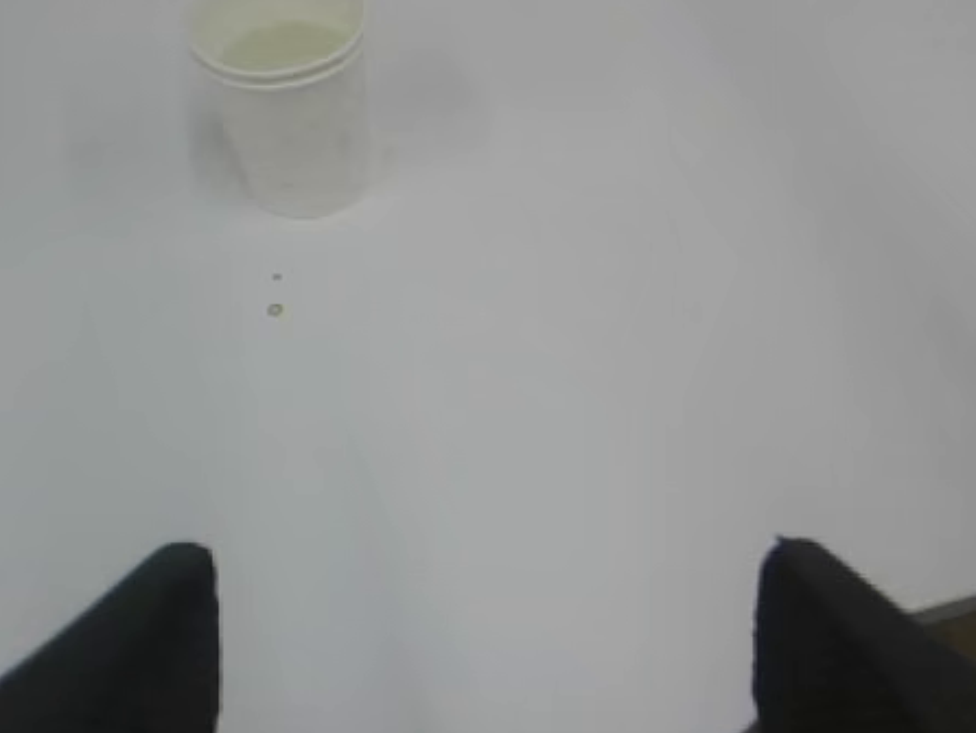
With respect to the gripper, is the cup located on the left or on the right?
left
Project the fingertip-to-cup vector onto the approach axis: how long is it? I need it in mm.
around 376 millimetres
